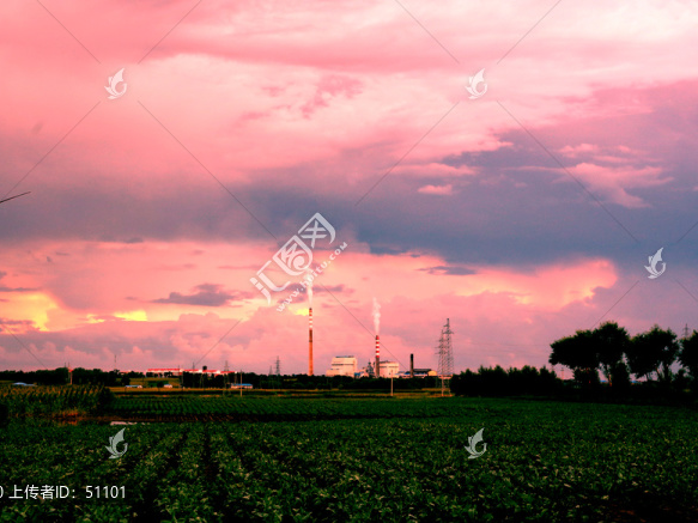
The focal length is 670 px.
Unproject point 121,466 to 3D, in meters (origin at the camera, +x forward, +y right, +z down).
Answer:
(28.43, -9.98, 8.97)

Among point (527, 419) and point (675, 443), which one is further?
point (527, 419)

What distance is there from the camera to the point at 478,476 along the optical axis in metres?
25.1

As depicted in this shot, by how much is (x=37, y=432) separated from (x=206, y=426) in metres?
13.5

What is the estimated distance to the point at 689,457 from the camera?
101 ft

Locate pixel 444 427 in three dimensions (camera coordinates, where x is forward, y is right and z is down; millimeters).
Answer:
(49122, 6881, 12123)

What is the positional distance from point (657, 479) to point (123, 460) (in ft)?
73.5

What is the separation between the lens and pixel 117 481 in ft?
77.6

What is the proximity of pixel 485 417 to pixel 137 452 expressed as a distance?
4378 cm

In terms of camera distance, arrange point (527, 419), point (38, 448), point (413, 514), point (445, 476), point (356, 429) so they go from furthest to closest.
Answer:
point (527, 419) > point (356, 429) > point (38, 448) > point (445, 476) > point (413, 514)

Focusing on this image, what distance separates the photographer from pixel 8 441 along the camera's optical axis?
38.3 metres

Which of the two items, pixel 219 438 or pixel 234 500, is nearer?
pixel 234 500

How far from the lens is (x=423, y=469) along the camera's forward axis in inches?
1049

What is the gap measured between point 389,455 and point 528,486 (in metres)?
8.52

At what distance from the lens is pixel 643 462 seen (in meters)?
29.5

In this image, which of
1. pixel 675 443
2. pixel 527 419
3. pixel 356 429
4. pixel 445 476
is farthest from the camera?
pixel 527 419

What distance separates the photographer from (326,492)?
2041cm

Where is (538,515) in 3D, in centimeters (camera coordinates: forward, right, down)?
(1954, 538, 728)

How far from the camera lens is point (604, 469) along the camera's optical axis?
27.4 metres

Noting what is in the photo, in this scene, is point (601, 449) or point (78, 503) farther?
point (601, 449)

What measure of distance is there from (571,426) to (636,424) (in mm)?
7058

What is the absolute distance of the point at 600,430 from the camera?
48100 mm

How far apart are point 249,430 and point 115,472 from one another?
22614 millimetres
